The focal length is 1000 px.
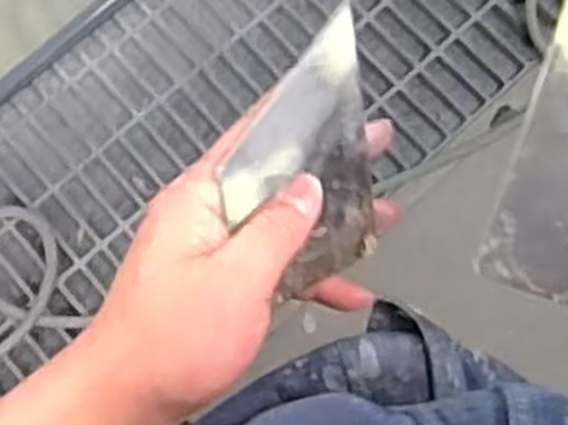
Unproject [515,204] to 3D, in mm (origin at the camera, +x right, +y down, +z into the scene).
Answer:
(88, -3, 384)

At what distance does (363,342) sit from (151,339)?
0.137 metres

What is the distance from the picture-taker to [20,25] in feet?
3.297

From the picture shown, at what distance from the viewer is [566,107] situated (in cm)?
38.2

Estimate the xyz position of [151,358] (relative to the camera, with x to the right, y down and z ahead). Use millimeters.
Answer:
(-46, 51, 349)

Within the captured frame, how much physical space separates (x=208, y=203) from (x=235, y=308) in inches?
1.51

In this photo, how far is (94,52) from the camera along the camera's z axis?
145.0 cm

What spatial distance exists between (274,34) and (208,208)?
3.728ft

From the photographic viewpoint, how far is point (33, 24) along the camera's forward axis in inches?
40.21

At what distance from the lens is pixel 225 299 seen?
0.351 meters

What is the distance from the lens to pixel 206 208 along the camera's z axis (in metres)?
0.352

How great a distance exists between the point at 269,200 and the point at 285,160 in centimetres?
1.7

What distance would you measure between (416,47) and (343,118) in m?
1.107

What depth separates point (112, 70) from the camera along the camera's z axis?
1445 millimetres

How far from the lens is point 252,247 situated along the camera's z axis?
356 mm

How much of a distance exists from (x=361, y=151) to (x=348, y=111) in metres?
0.019

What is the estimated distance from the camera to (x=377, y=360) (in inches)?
17.79

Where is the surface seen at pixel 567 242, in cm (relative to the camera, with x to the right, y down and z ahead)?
(10.9, 1.1, 39.0)
